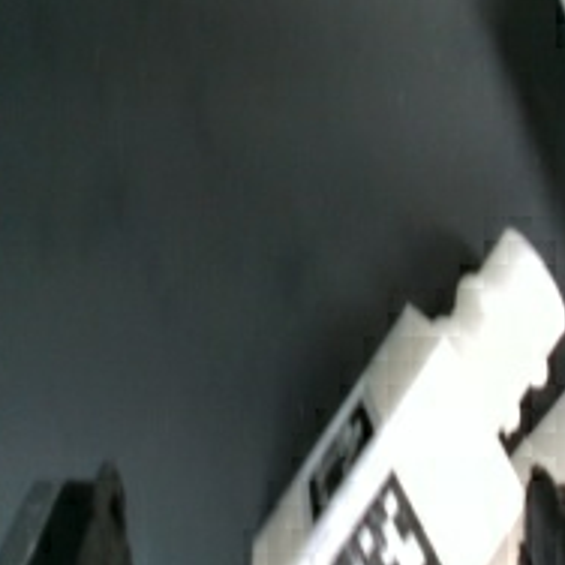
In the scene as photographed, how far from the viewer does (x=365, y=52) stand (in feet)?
0.437

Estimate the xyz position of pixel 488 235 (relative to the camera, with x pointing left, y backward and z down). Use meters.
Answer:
(-0.060, -0.136, -0.008)

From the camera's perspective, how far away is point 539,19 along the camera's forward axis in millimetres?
133

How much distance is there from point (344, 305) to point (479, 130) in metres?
0.048

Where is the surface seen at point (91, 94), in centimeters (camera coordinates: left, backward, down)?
(5.3, -13.3, -2.9)

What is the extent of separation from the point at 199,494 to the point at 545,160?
0.374ft

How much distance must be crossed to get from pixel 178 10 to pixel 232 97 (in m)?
0.020

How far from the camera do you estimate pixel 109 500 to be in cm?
8.0

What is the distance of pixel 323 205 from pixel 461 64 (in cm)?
4.6

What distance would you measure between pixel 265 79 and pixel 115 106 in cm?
4.2

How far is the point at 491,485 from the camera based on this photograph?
0.357 ft

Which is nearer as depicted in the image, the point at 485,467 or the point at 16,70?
the point at 485,467

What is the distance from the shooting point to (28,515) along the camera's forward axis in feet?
0.244

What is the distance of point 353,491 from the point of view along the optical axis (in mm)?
111

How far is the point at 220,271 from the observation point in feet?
0.447

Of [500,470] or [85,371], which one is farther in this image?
[85,371]

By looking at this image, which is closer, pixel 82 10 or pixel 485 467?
pixel 485 467

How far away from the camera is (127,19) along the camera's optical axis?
5.20 inches

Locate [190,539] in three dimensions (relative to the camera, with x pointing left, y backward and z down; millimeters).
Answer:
(27, -140, 42)

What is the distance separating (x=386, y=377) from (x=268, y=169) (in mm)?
46

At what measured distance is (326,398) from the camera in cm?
13.8
